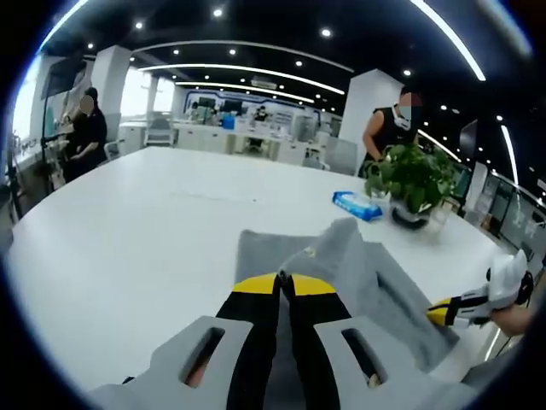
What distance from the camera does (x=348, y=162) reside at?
87.73 inches

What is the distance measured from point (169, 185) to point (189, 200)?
12.4cm

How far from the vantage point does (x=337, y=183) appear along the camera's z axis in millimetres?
918

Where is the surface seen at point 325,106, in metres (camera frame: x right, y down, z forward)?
(1.449, -2.967, 5.191)

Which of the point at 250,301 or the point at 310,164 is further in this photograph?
the point at 310,164

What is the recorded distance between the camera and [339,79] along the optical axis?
11.789 ft

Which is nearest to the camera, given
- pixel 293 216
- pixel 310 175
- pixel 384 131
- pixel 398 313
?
pixel 398 313

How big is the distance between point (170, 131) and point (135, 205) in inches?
96.13

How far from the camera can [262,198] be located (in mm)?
542

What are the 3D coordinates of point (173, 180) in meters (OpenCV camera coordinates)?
(-0.359, -0.059, 0.530)

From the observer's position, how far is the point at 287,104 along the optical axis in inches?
206.56

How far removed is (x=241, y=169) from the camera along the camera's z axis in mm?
797

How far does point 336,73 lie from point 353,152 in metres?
2.62

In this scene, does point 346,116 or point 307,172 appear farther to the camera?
point 346,116

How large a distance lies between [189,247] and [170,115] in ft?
8.81

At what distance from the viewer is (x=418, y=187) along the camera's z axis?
0.45 metres

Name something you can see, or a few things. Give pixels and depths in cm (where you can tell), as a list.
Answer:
- towel (358,273)
- person (391,128): 116.6 cm

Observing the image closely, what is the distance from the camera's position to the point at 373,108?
249.2cm
